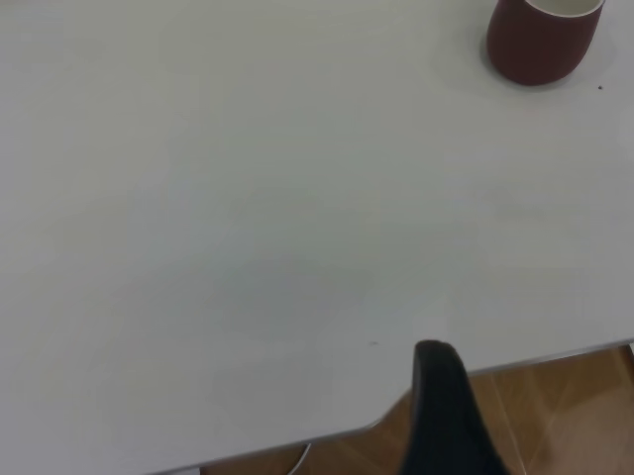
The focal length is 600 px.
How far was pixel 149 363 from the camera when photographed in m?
0.480

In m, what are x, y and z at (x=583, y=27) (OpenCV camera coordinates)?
(0.222, -0.187, 0.524)

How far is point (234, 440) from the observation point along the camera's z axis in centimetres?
45.4

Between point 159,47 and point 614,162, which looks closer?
point 614,162

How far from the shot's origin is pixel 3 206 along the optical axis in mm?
539

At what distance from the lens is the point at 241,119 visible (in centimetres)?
58.1

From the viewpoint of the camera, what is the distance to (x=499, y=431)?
1305 millimetres

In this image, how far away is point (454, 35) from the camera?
24.65 inches

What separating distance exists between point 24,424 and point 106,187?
20.8 cm

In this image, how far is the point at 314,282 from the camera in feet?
1.671

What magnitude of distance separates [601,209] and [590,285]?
76 mm

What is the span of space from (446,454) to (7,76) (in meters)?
0.641

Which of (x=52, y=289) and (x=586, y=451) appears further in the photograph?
(x=586, y=451)

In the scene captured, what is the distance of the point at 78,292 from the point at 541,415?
1.105 m

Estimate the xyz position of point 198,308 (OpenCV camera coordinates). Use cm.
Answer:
(-10.3, 5.2, 49.9)

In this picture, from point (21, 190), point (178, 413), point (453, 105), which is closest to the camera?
point (178, 413)

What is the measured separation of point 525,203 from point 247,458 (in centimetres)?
32.0

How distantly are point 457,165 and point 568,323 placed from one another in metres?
0.169

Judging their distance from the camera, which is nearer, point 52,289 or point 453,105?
point 52,289

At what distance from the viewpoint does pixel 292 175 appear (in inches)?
21.81

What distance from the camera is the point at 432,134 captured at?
0.574 m

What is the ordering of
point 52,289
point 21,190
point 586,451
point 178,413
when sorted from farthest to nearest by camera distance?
point 586,451 → point 21,190 → point 52,289 → point 178,413

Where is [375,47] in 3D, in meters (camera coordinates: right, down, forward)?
(0.053, -0.201, 0.619)
